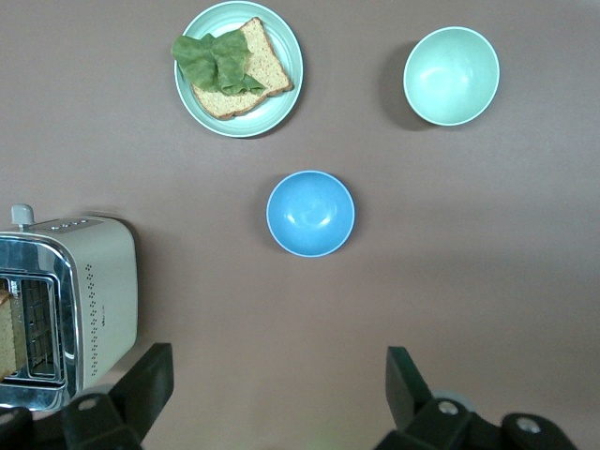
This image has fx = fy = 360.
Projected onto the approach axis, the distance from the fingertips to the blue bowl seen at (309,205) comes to 444 millimeters.
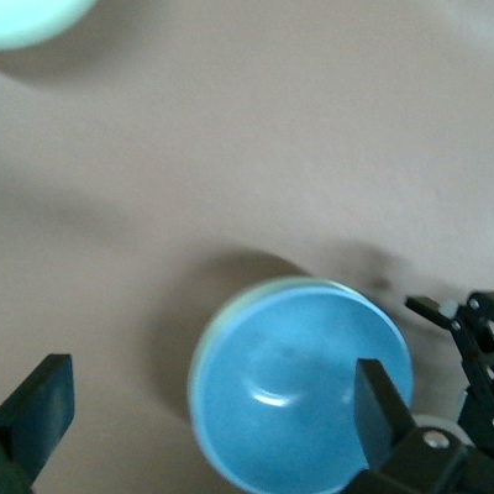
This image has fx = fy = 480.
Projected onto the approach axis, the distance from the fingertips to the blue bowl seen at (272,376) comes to 149 millimeters.
